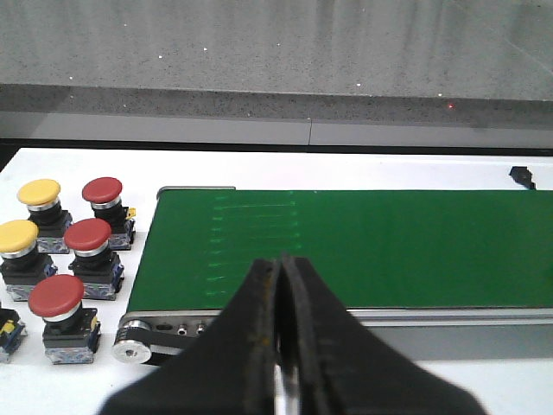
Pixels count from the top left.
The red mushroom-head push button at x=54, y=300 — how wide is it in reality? about 37 millimeters
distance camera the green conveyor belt about 378 millimeters
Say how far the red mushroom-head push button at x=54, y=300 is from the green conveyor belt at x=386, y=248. about 270 millimeters
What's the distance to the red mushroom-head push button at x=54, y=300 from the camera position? about 315 millimeters
